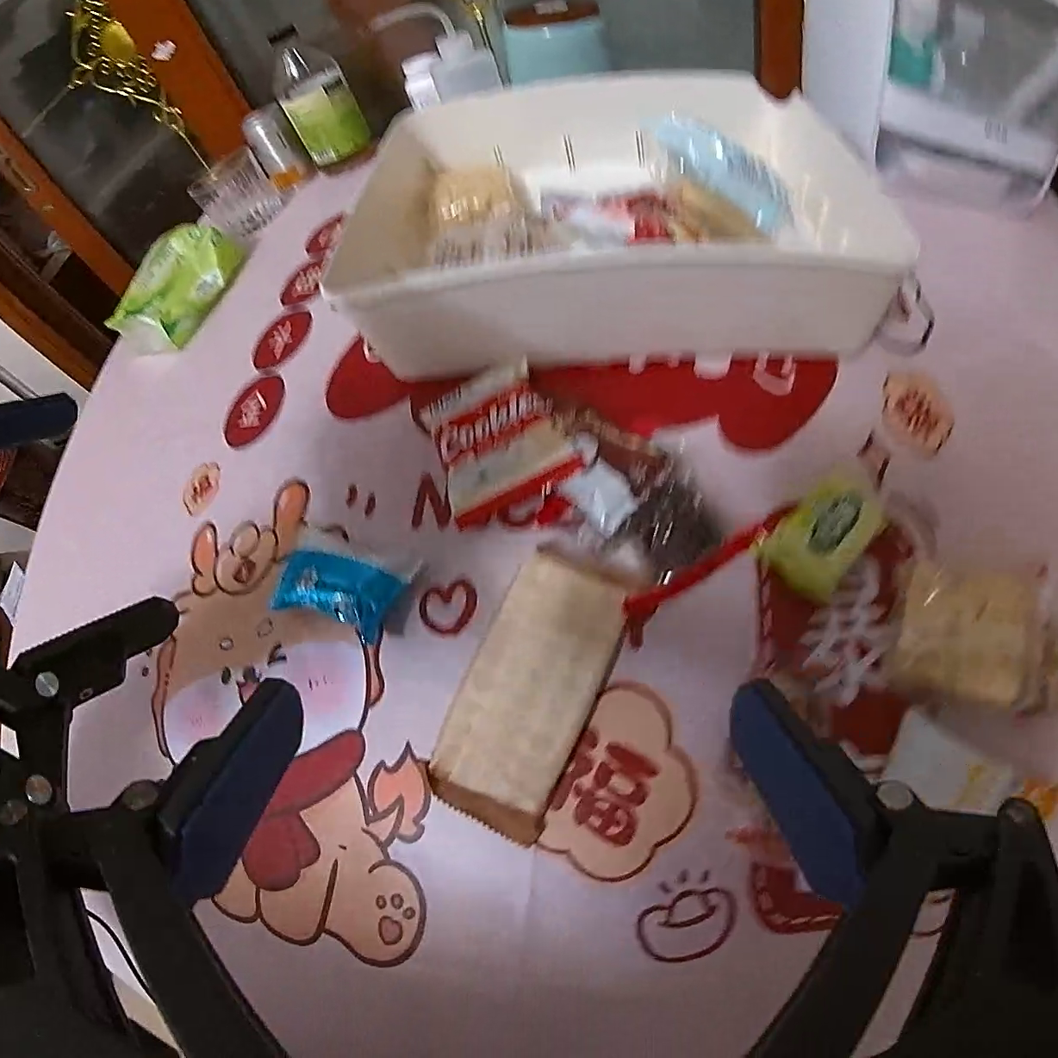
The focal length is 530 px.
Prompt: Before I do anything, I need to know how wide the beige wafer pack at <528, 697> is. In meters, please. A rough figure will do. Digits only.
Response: 0.06

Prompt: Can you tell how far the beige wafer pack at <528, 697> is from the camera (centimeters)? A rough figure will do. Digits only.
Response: 22

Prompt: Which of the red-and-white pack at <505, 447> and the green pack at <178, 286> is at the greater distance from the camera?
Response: green pack

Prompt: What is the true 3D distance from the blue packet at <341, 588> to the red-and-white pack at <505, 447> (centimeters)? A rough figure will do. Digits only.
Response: 11

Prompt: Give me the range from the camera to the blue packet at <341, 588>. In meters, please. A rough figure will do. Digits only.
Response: 0.25

